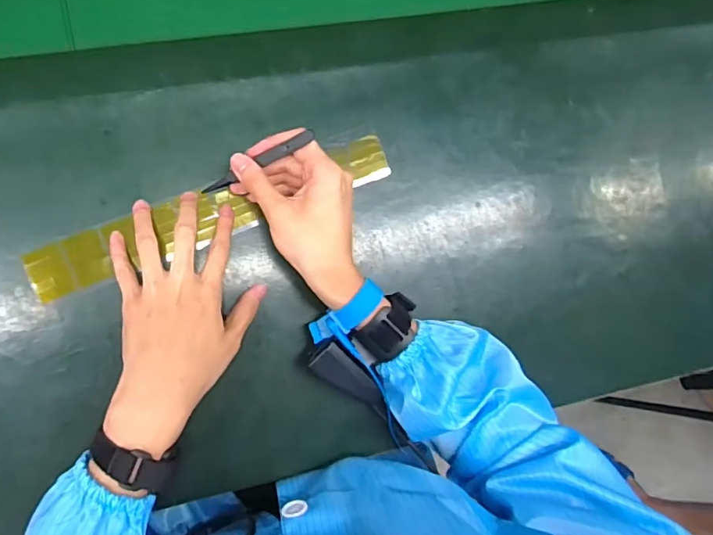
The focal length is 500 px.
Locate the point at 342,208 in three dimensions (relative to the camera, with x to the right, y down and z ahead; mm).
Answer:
(-12, -46, 396)

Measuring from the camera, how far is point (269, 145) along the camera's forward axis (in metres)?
0.400

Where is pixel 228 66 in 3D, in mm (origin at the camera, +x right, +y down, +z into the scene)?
(-111, -172, 432)

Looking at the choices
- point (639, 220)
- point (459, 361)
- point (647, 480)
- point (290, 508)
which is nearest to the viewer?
point (290, 508)

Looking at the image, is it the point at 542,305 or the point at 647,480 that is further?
the point at 647,480

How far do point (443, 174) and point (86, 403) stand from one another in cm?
37.7

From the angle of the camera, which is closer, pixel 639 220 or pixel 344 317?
pixel 344 317

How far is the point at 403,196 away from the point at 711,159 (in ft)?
1.132

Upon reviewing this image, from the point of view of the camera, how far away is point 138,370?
34.7 centimetres

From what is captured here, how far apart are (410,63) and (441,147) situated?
82 millimetres

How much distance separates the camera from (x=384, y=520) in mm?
350

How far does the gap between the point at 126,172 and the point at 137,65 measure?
8.8cm

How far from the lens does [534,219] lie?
0.512 m

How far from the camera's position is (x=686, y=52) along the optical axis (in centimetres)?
56.1

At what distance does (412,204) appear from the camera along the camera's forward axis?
1.584 feet

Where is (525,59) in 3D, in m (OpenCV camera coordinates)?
(0.159, -0.199, 0.508)

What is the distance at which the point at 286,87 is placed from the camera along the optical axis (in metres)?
0.448

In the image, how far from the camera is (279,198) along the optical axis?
392 mm

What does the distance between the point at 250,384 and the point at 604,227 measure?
38.5cm

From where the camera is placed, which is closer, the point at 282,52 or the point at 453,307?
the point at 282,52

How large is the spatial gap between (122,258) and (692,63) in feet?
1.953

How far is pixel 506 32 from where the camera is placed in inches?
19.91

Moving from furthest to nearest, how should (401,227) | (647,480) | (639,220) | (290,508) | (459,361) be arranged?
(647,480), (639,220), (401,227), (459,361), (290,508)
